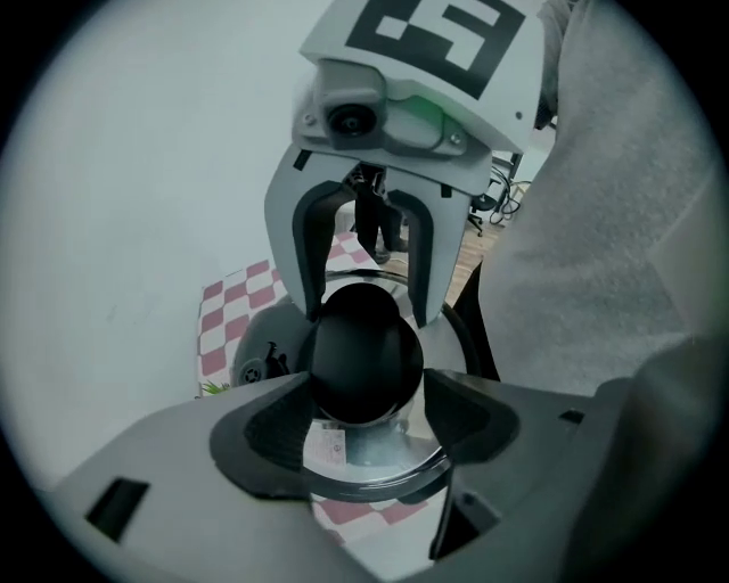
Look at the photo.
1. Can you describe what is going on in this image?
Seen through a round wide-angle view, two pale grippers with dark fingertips are around a rounded black object above a shiny round metal or glass item, with a checkered cloth below and someone in grey clothing at the right.
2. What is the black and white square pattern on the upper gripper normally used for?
Tracking position with a camera
3. The surface at (221, 178) closer than the surface at (288, 205)?
No
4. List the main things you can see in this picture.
Two grippers, a rounded black object, a shiny round lid or pan, a checkered cloth, a person in grey
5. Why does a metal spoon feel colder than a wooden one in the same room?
Metal conducts heat away from your hand faster than wood does.
6. Distance from camera to the round black knob @ (366, 350): does it exceed 5 centimeters?
Yes
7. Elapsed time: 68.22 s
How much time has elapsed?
The elapsed time is 68.22 seconds.
